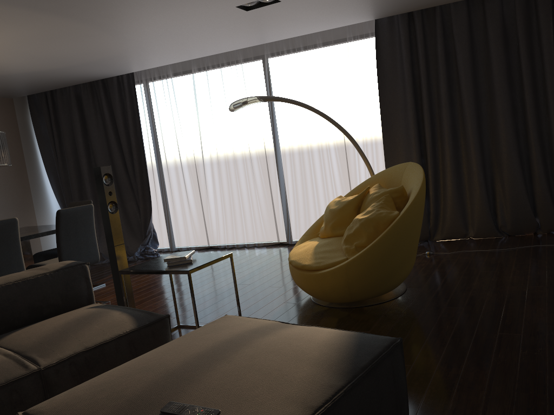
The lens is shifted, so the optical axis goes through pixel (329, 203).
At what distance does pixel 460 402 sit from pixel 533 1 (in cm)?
414

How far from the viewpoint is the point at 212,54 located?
576cm

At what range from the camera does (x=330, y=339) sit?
1.97 meters

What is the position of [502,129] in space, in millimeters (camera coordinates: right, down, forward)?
(1797, -755, 4926)

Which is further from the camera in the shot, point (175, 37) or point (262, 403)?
point (175, 37)

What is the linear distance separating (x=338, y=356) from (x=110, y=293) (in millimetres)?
3908

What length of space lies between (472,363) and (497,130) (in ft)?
10.4

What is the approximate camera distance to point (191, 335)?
2.23 m

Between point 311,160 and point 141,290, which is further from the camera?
point 311,160

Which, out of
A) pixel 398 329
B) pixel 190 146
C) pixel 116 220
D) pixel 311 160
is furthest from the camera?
pixel 190 146

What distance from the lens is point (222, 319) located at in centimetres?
244

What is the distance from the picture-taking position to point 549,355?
96.5 inches

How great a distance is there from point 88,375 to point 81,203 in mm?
3564

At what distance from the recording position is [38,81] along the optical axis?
606cm

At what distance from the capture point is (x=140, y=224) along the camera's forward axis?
22.7 ft

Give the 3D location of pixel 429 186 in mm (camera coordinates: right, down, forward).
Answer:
(1112, -185, 5295)

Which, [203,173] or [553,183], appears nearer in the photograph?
[553,183]

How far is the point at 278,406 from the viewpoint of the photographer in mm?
1501

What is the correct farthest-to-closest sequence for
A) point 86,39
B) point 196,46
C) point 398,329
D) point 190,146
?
point 190,146
point 196,46
point 86,39
point 398,329

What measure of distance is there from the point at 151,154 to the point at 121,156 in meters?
0.45

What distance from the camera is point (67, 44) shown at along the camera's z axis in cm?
457

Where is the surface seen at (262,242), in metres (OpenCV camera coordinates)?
(-0.91, 0.55, 6.47)

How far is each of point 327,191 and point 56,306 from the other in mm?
3621
